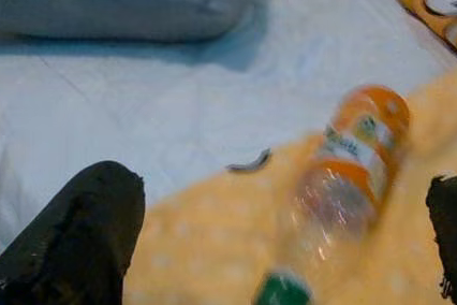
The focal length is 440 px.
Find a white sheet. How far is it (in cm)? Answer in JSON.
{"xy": [12, 114], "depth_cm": 47.5}
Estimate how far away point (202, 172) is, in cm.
37.0
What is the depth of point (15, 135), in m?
0.45
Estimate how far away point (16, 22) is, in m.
0.54
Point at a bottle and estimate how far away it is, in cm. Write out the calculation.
Pixel: (329, 216)
Edges: (294, 192), (372, 225)
Size in the image = √((372 - 294)² + (225 - 192)²) = 85 px
True size ≈ 5.7 cm
Depth = focal length × true size / size in the image = 440 × 5.7 / 85 = 29.5 cm
